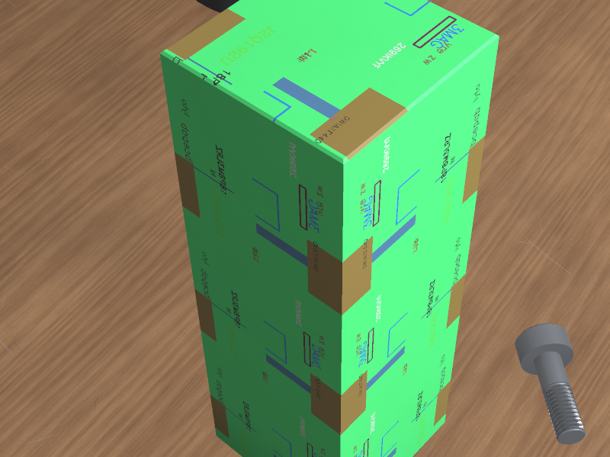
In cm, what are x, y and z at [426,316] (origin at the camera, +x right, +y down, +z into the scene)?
(4.2, 3.1, 38.4)

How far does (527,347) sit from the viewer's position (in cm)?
46.9

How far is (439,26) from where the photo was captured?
0.316 metres

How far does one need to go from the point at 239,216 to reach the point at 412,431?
14.7 cm

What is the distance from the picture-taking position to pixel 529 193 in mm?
555

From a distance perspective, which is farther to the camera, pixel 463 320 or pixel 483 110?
pixel 463 320

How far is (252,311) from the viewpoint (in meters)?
0.369

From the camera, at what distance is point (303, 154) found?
11.45 inches

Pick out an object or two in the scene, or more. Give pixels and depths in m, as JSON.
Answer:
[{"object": "bolt", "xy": [549, 365], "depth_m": 0.465}]

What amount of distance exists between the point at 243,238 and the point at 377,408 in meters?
0.091

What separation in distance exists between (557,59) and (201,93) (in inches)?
14.28

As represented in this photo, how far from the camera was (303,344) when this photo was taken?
0.357 metres

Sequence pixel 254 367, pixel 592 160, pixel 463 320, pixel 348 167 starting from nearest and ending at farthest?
pixel 348 167 < pixel 254 367 < pixel 463 320 < pixel 592 160

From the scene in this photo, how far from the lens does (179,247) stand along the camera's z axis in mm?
535

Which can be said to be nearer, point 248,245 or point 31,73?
point 248,245

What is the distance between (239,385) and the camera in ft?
1.357

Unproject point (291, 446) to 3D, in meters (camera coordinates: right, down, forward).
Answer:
(-0.005, 0.082, 0.414)

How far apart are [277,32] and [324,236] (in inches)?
2.37
